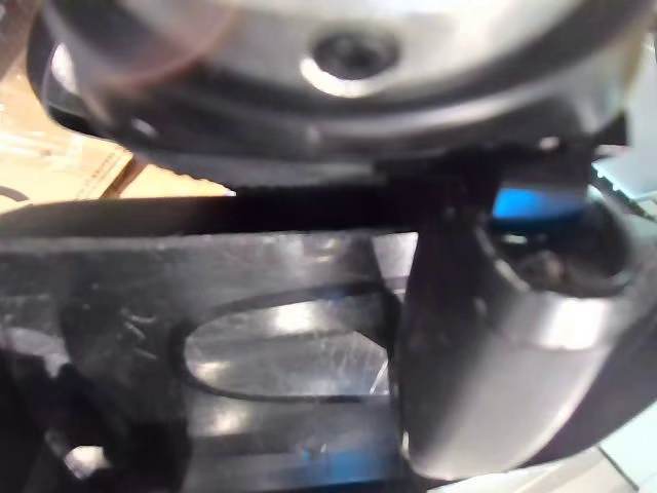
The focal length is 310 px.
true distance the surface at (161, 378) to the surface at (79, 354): 23 millimeters.
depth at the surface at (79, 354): 86 millimeters.
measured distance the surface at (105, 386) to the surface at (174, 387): 19 millimeters.
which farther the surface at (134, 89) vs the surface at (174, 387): The surface at (174, 387).
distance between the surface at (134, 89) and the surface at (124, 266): 47 millimeters.
